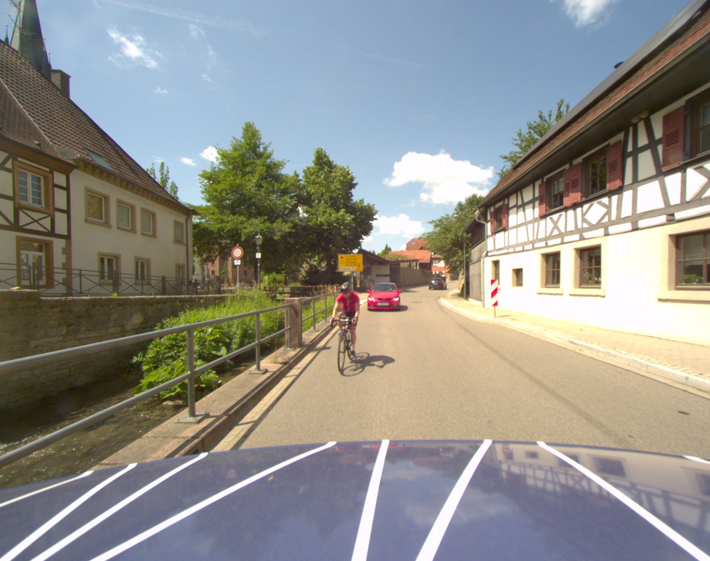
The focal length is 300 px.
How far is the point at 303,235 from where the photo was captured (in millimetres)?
28672

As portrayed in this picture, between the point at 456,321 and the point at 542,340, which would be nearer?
the point at 542,340

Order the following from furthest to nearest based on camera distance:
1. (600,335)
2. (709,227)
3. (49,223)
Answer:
(49,223), (600,335), (709,227)

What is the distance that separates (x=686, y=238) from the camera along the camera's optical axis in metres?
5.34

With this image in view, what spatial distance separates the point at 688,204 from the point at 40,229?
794 inches

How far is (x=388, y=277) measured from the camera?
38146mm

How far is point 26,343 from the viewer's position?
19.4ft

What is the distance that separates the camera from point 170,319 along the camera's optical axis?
955 centimetres

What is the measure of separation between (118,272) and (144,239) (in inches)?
112

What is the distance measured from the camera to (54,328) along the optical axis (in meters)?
6.38

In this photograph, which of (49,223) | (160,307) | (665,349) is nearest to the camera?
(665,349)

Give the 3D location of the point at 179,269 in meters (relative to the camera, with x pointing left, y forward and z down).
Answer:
(12.06, 22.80, -0.72)

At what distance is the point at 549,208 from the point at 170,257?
71.8 feet

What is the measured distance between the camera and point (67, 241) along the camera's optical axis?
1415 centimetres

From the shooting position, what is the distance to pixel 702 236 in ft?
16.6

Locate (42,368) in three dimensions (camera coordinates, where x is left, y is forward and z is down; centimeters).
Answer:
(567, 618, 162)

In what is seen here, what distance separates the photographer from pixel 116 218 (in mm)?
16830

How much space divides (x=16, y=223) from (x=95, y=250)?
10.8 feet

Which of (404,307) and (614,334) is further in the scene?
(404,307)

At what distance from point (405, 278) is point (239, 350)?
35197mm

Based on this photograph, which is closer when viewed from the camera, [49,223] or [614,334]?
[614,334]

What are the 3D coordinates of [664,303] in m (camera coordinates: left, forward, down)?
(-6.57, 5.70, 0.49)

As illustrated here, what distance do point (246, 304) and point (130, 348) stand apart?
5356 mm
